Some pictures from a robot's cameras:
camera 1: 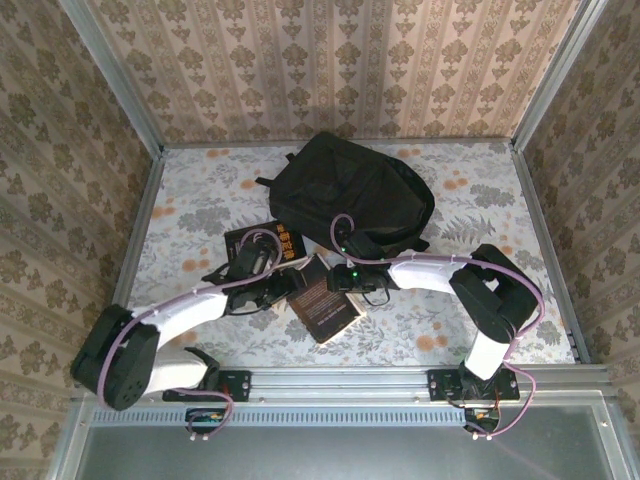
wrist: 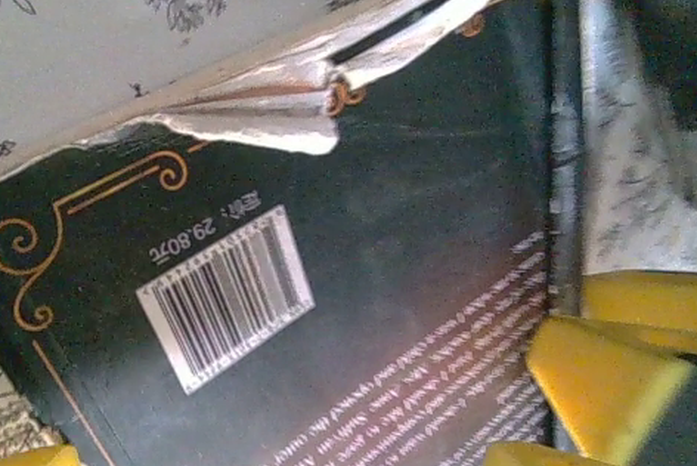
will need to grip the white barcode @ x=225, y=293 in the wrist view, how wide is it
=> about 3.0 centimetres
